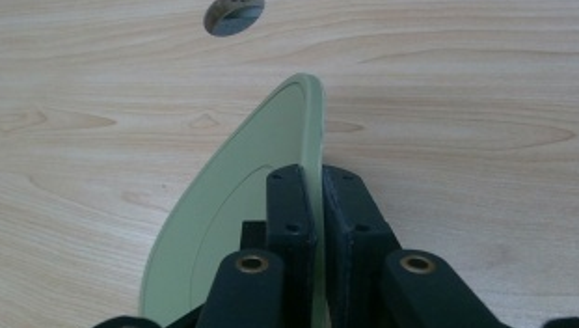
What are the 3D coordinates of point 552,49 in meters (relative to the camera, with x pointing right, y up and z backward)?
(0.136, 0.059, -0.214)

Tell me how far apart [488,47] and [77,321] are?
0.274 metres

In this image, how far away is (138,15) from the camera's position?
34.0 centimetres

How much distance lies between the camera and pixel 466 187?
7.64 inches

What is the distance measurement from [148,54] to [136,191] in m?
0.119

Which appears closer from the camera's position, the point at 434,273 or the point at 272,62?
the point at 434,273

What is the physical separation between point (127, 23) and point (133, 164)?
5.76 inches

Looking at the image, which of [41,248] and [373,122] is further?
[41,248]

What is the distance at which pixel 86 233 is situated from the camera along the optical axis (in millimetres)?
246

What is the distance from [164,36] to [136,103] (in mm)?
63

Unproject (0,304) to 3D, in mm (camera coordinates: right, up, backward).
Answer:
(-178, -87, -239)

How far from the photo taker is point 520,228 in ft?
0.587

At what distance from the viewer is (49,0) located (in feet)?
1.309

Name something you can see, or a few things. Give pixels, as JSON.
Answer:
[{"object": "cable port", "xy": [235, 12]}, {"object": "plate", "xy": [215, 222]}]

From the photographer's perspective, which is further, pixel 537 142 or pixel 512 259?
pixel 537 142

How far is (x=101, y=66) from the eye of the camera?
1.056 ft

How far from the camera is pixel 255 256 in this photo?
0.246ft

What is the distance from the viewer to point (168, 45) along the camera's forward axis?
1.013 ft
